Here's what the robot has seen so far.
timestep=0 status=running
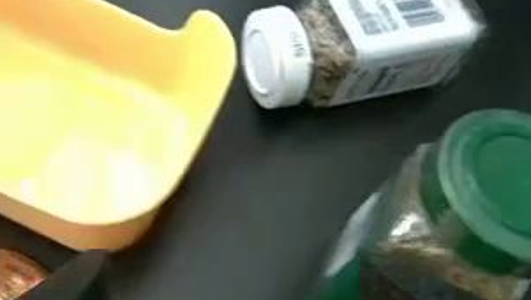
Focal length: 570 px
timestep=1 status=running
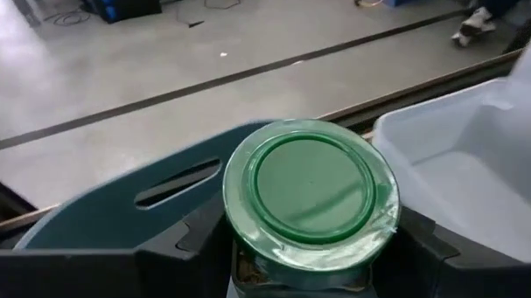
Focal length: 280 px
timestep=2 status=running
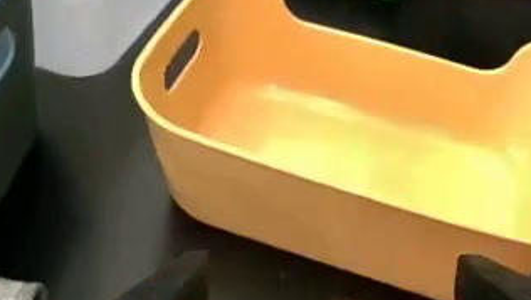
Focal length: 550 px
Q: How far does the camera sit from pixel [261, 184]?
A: about 16.5 cm
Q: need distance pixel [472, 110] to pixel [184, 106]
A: about 12.4 cm
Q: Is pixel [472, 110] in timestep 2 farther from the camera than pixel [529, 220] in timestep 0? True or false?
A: true
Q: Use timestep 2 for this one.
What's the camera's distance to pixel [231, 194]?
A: about 17.7 cm
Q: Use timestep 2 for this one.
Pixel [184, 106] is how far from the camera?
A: about 22.1 cm
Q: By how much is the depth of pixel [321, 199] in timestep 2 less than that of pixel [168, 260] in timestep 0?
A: 7.5 cm
